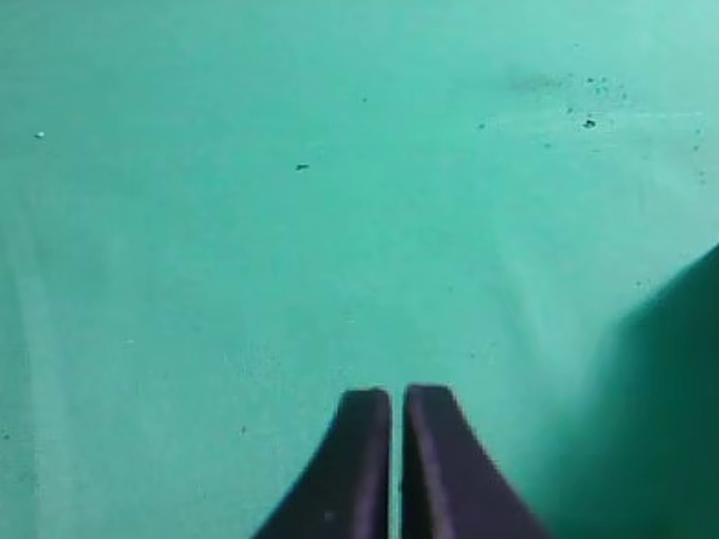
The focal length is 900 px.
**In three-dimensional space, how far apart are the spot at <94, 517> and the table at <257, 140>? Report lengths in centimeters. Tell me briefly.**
approx 19.1 cm

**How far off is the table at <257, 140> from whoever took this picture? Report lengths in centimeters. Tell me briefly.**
40.3 cm or so.

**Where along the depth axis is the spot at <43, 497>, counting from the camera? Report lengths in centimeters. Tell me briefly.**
Estimated at 27.1 cm.

